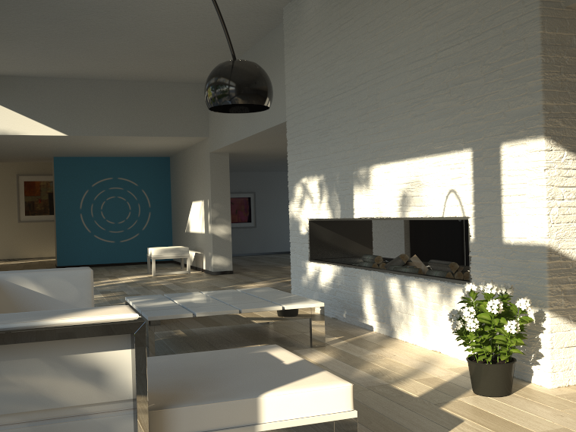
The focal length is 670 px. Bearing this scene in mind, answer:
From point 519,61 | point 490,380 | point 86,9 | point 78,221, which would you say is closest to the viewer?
point 490,380

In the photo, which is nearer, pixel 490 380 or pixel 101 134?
pixel 490 380

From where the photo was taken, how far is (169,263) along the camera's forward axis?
13.9m

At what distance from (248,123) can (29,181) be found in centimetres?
982

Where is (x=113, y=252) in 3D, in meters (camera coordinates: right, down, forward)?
(-3.52, 0.73, 13.53)

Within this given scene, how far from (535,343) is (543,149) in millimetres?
1006

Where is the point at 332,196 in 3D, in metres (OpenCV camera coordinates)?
(0.39, -0.17, 5.93)

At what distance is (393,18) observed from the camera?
15.8ft

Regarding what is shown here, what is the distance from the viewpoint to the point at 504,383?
3.30 metres

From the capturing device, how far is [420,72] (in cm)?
449

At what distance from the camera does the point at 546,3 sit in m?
3.44

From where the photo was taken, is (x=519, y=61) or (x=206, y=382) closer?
(x=206, y=382)

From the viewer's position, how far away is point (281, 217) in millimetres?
15929

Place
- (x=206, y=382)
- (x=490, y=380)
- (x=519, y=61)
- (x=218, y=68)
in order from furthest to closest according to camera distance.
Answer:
(x=519, y=61)
(x=490, y=380)
(x=218, y=68)
(x=206, y=382)

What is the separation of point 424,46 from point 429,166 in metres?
0.79

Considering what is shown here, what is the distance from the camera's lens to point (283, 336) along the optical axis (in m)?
5.12

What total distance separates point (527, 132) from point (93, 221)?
1114cm

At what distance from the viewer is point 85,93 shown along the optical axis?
10066mm

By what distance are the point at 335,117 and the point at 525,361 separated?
2859mm

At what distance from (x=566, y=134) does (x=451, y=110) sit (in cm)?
85

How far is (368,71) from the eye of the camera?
5.21 m

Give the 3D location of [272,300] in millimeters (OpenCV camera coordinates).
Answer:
(-117, 617, 4921)

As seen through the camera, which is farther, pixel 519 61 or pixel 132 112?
pixel 132 112
